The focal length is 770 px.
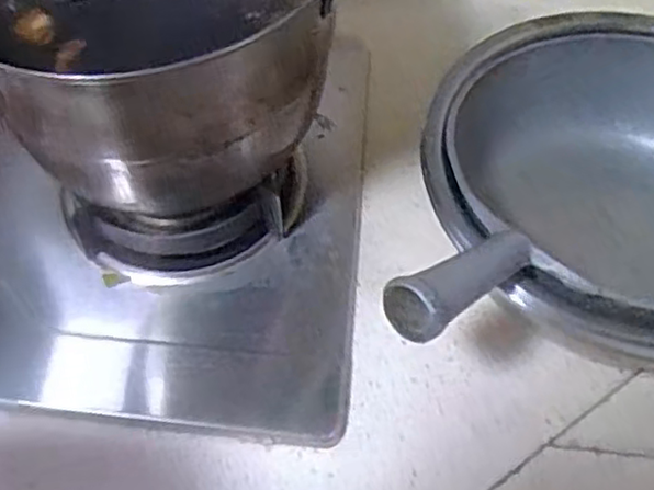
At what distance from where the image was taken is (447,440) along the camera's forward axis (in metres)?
0.551

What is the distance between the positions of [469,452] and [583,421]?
83mm

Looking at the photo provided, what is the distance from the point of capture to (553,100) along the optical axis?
0.646m

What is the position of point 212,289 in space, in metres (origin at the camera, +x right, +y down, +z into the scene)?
(-0.090, 0.035, 0.597)

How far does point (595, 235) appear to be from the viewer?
647 mm

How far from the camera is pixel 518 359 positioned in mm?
583

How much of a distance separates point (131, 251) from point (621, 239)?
0.390m

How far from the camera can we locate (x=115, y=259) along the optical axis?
1.968 ft

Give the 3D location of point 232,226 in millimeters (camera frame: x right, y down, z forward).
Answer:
(-75, -15, 596)

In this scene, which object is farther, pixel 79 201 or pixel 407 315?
pixel 79 201

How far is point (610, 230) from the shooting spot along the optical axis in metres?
0.644

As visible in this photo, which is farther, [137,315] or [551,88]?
[551,88]

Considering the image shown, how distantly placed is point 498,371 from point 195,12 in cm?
33.5

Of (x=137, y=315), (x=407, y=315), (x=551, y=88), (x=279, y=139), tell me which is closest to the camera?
(x=407, y=315)

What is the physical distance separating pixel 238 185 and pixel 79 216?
13.4 centimetres

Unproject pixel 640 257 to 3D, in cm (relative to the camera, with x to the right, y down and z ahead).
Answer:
(24.3, 0.8, 63.2)

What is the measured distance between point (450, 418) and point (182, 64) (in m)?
0.317

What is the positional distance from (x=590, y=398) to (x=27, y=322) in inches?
16.34

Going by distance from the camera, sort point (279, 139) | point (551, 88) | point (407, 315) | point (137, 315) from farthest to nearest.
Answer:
1. point (551, 88)
2. point (137, 315)
3. point (279, 139)
4. point (407, 315)

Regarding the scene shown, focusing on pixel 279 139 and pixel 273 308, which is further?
pixel 273 308

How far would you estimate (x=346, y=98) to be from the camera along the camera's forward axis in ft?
2.374

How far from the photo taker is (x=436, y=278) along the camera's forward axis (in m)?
0.453

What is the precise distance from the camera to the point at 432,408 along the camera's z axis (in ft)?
1.843
